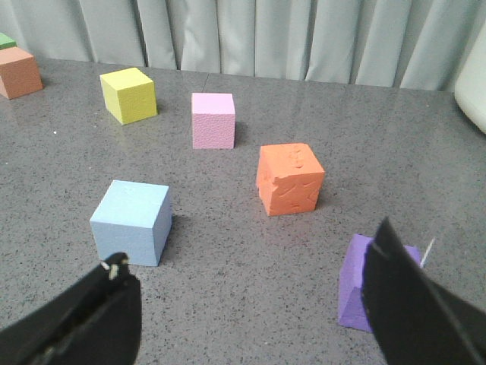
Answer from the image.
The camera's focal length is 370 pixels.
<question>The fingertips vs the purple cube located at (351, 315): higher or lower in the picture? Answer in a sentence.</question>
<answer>In the picture, the fingertips appear higher than the purple cube located at (351, 315).</answer>
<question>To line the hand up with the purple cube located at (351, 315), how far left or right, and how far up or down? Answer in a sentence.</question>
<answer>Move 9.3 cm to the right and 16.0 cm down to align with the purple cube located at (351, 315).</answer>
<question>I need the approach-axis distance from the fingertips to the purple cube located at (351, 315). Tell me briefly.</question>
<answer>About 16.7 cm, forward only.</answer>
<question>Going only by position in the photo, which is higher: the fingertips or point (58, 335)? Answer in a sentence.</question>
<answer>The fingertips are higher in the photo.</answer>
